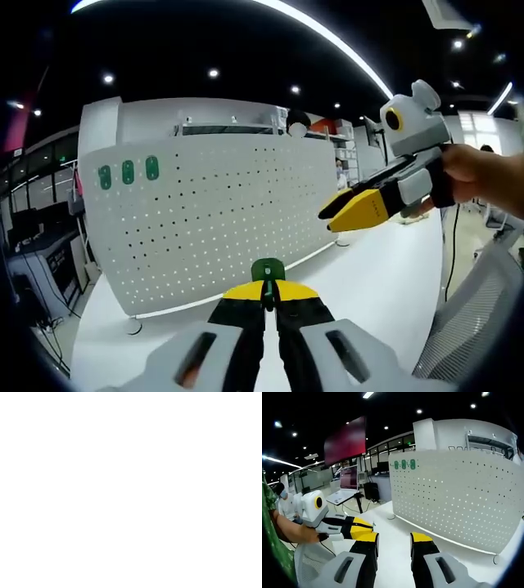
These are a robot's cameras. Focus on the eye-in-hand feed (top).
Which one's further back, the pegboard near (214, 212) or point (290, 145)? point (290, 145)
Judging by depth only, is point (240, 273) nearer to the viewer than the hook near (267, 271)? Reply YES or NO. NO
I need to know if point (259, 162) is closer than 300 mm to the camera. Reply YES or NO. NO
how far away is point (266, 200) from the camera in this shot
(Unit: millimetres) 417 mm
